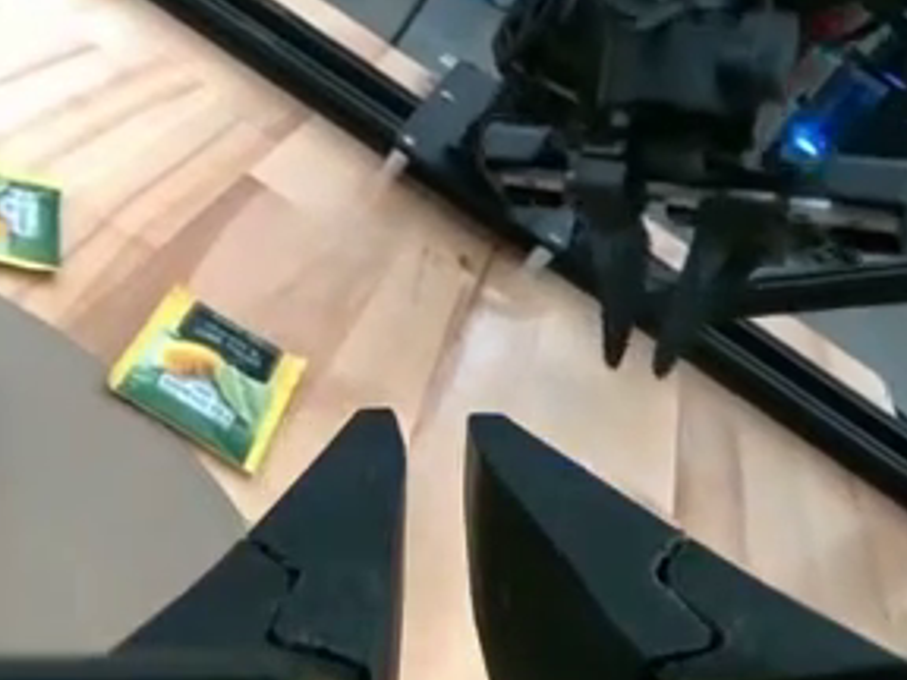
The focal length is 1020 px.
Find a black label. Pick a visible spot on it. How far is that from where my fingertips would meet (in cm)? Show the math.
Where the fingertips would meet: at (436, 468), depth ≈ 11.0 cm
Black label: at (247, 354), depth ≈ 43.1 cm
Ahead = object depth - fingertip depth = 43.1 - 11.0 = 32.1 cm
Right of the fingertips ≈ -5.0 cm
Down from the fingertips ≈ 0.8 cm
Total distance = √(ahead² + right² + down²) = √(32.1² + (-5.0)² + 0.8²) = 32.5 cm
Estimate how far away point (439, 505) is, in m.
0.424
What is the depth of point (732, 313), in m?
0.634
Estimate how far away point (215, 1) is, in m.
0.659
